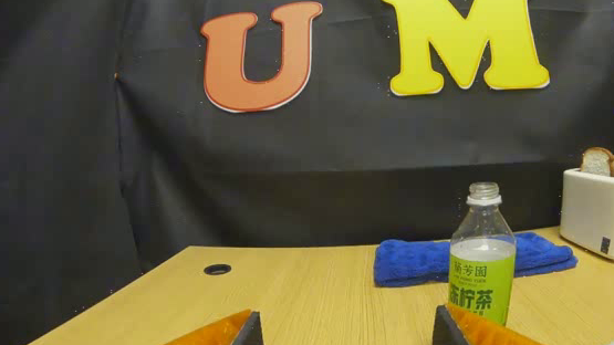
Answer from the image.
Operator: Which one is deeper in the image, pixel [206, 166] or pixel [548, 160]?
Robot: Pixel [206, 166], by depth.
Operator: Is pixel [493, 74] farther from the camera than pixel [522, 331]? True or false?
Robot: true
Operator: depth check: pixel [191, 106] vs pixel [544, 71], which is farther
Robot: Pixel [191, 106] sits farther back.
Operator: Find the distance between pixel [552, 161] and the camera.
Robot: Looks like 0.569 m.
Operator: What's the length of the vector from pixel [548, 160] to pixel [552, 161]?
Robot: About 0.011 m apart.
